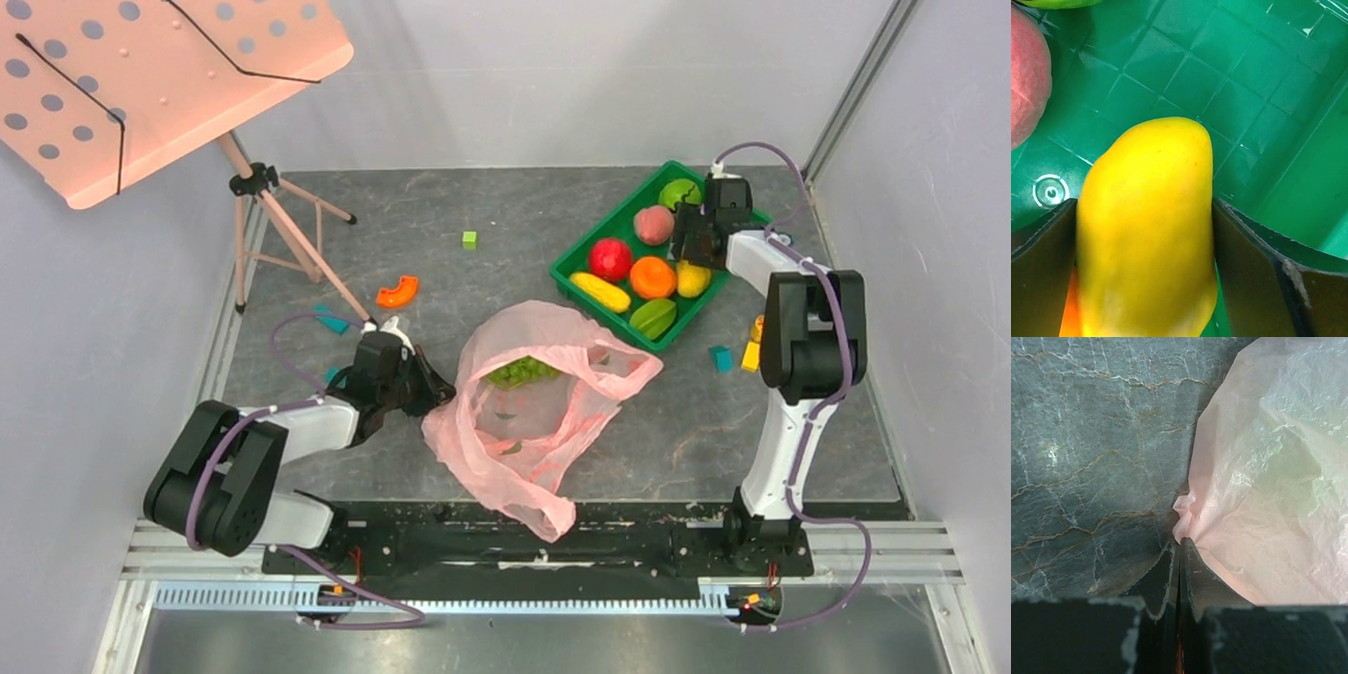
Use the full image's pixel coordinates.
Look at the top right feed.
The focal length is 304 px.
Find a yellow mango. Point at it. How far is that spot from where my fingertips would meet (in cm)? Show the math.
Where the fingertips would meet: at (1144, 204), depth ≈ 14.9 cm
Yellow mango: at (1145, 232), depth ≈ 11.7 cm
Ahead = object depth - fingertip depth = 11.7 - 14.9 = -3.2 cm
Right of the fingertips ≈ 0.1 cm
Down from the fingertips ≈ 0.7 cm
Straight-line distance = √(ahead² + right² + down²) = √((-3.2)² + 0.1² + 0.7²) = 3.3 cm
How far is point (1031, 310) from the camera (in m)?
0.09
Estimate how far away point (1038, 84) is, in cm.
12.5
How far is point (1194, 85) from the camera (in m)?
0.16
